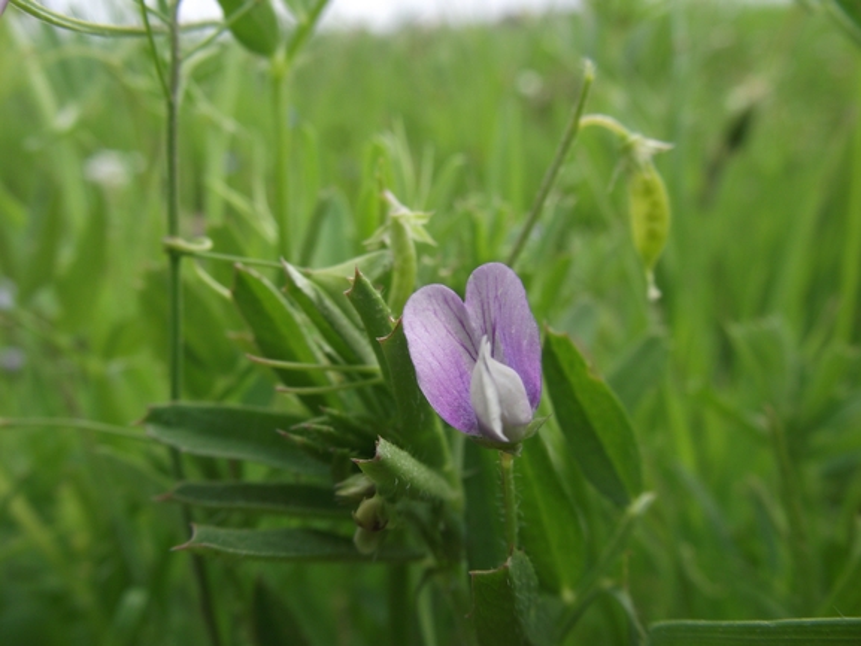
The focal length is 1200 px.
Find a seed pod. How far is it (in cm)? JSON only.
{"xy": [648, 217], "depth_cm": 12.9}
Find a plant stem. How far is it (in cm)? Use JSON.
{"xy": [555, 164], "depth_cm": 12.1}
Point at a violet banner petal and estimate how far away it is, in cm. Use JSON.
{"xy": [442, 352], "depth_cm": 9.9}
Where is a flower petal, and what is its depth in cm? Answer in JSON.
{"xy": [506, 323], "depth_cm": 10.1}
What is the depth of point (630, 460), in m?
0.126
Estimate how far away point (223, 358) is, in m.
0.159
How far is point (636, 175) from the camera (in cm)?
12.7
